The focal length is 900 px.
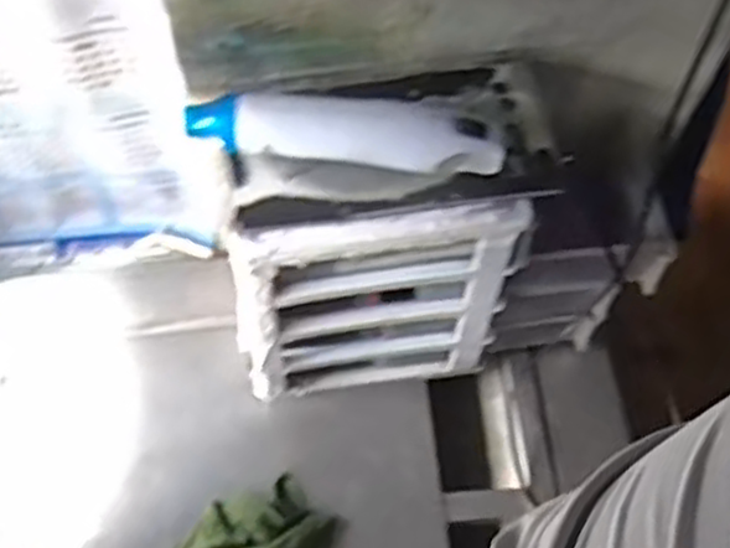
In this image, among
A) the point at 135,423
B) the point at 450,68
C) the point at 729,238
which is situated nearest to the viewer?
the point at 450,68

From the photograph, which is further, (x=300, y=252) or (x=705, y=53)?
(x=705, y=53)

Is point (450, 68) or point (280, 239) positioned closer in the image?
point (280, 239)

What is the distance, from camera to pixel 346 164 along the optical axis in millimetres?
631

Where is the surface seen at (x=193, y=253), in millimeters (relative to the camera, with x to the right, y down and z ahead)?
(-171, -20, 890)

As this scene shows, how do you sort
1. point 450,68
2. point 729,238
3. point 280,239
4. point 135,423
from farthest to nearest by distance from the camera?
point 729,238
point 135,423
point 450,68
point 280,239

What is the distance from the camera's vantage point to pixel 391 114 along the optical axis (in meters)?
0.613

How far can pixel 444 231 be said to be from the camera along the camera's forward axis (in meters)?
0.631

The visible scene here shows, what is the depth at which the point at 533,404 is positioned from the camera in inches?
32.44

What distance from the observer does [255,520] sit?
749 millimetres

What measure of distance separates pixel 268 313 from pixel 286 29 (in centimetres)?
20.8

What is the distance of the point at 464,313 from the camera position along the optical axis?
739 millimetres

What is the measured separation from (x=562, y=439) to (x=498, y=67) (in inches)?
13.22

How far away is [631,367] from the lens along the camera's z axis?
147.2 cm

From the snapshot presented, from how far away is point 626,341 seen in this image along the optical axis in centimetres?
146.4

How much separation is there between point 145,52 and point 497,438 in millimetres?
461

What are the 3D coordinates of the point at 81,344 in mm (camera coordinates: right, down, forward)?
(-271, 67, 847)

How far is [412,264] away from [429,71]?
15.6 cm

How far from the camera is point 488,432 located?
84.9 centimetres

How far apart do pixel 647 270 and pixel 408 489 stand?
277 mm

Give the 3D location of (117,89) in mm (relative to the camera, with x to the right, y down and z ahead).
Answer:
(-199, -147, 719)

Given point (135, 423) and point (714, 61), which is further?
point (135, 423)

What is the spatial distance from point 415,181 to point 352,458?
288mm
